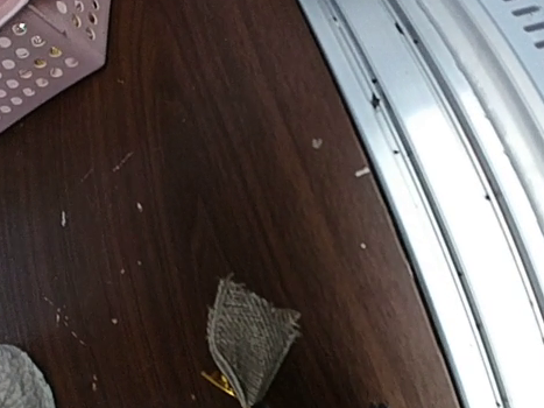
The surface at [245, 378] lies at a distance from the surface at [155, 386] of about 0.058 m.
The camera is separated from the surface at [456, 350] by 0.141 m.
The camera sees the surface at [143, 233] at a depth of 0.204 m.
Between the surface at [155, 386] and the surface at [467, 192], the one that lies farther from the camera is the surface at [155, 386].
The real-world distance between the surface at [467, 192] and the surface at [456, 350] is approximately 0.067 m.
